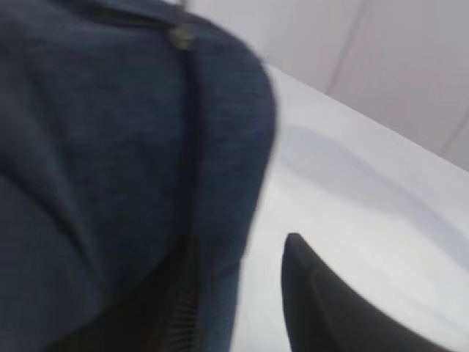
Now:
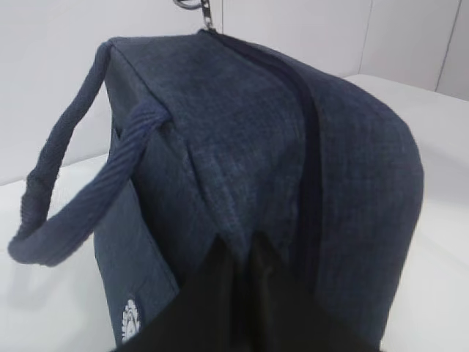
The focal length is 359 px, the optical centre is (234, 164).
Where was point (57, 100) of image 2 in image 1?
out of view
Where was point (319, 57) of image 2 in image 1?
[243, 33]
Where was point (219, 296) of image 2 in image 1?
on the gripper
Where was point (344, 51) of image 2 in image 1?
[269, 34]
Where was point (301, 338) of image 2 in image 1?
on the gripper
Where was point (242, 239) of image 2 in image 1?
moved
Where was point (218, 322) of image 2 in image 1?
on the gripper
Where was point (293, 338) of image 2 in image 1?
on the gripper
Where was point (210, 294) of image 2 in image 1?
on the gripper
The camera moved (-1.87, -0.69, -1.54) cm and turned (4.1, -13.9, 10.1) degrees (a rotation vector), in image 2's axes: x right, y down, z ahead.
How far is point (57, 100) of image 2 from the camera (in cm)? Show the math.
Match in image 1: out of view, so can't triangulate
Depth by eye ~ 43.5 cm
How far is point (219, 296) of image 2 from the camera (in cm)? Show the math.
Match in image 1: it moves with the camera, so can't triangulate
Depth by eye ~ 7.9 cm
